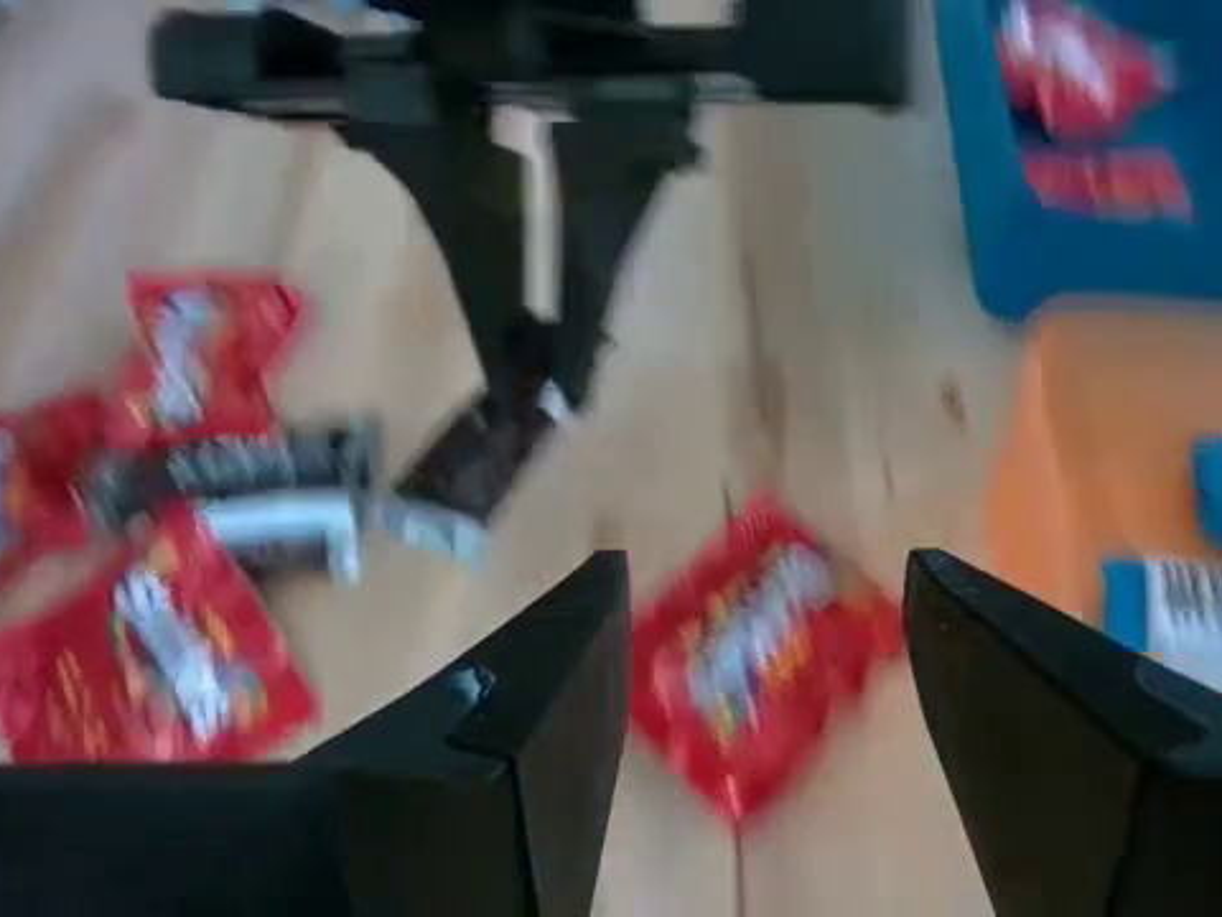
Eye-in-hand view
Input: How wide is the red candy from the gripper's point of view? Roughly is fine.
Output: 8 centimeters
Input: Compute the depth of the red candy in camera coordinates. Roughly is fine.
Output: 24 centimeters
